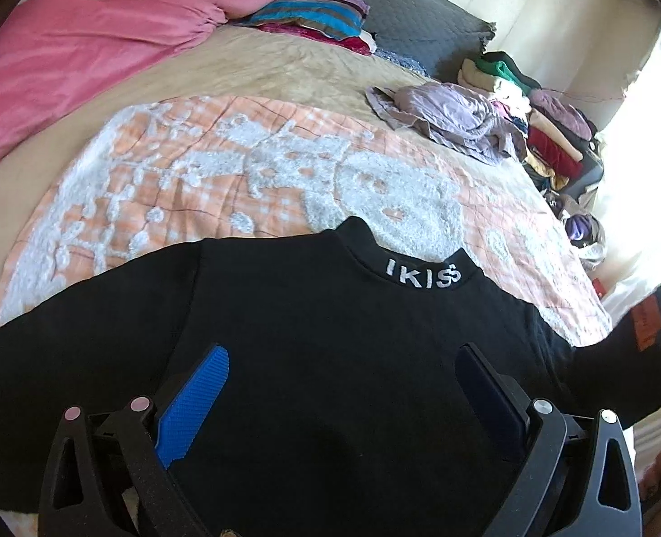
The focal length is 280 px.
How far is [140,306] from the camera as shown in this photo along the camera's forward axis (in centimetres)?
14.4

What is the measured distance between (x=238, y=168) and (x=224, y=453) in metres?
0.26

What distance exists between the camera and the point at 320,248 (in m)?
0.22

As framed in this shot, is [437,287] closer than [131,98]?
Yes

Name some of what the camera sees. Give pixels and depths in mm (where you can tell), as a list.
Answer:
- striped cushion (312, 19)
- black sweater (339, 353): 177 mm
- pink duvet (83, 59)
- crumpled lilac garment (453, 114): 572 mm

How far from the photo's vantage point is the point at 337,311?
0.19 meters

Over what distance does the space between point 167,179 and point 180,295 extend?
14.3 centimetres

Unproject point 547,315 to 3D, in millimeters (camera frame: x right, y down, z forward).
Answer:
(315, 67, 310)

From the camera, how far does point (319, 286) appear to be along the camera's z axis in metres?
0.20

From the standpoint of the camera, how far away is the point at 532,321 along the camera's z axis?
261 millimetres

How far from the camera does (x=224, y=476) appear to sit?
111 millimetres

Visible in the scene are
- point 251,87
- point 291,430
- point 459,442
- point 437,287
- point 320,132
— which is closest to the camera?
point 291,430

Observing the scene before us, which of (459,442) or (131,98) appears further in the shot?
(131,98)

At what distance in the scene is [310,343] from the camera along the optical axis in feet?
0.57

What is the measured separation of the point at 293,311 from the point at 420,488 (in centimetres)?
15.3

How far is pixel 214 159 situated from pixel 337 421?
27.7 cm

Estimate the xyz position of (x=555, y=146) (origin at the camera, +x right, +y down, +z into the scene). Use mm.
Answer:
(1348, -743, 1141)

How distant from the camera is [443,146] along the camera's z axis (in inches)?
21.47
